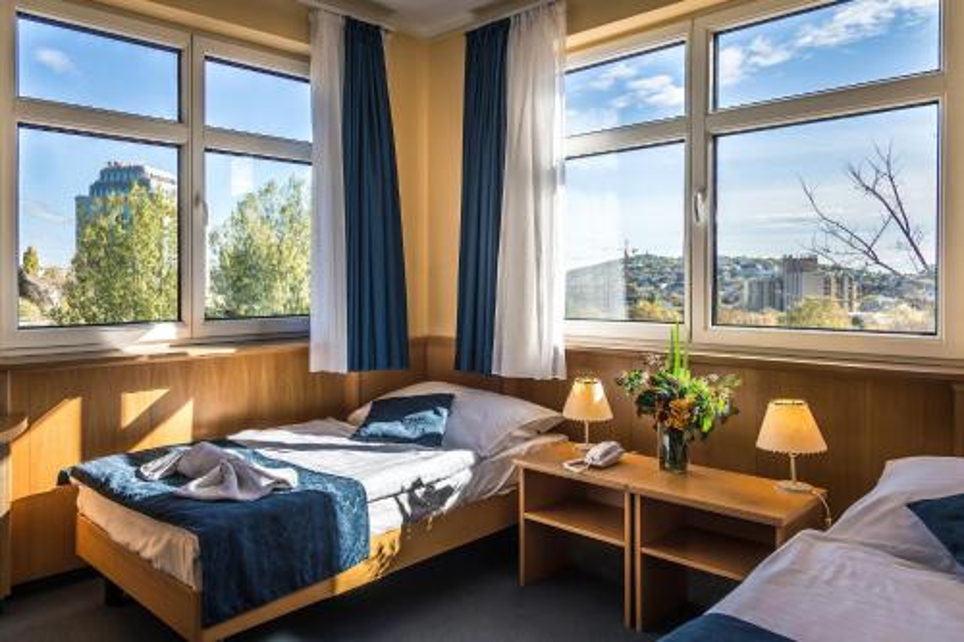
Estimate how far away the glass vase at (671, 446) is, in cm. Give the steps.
Edge pixels: (674, 428), (674, 472)
Physical size across the view ≈ 17.0 cm
Size in pixels = 472 - 428 = 44 px
Focal length ≈ 730 px
Distance from the camera = focal length × physical size / size in pixels = 730 × 17.0 / 44 = 282.0 cm
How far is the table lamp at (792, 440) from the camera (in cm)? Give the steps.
Edge pixels: (791, 398), (792, 490)
Physical size across the view ≈ 31.3 cm
Size in pixels = √((792 - 791)² + (490 - 398)²) = 92 px
Distance from the camera = focal length × physical size / size in pixels = 730 × 31.3 / 92 = 248.4 cm
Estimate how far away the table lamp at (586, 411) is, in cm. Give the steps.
Edge pixels: (586, 376), (586, 450)
Physical size across the view ≈ 31.4 cm
Size in pixels = 450 - 376 = 74 px
Distance from the camera = focal length × physical size / size in pixels = 730 × 31.4 / 74 = 309.8 cm
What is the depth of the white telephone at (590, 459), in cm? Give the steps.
Edge pixels: (566, 469), (622, 446)
Physical size across the view ≈ 24.0 cm
Size in pixels = √((622 - 566)² + (469 - 446)²) = 61 px
Distance from the camera = focal length × physical size / size in pixels = 730 × 24.0 / 61 = 287.2 cm
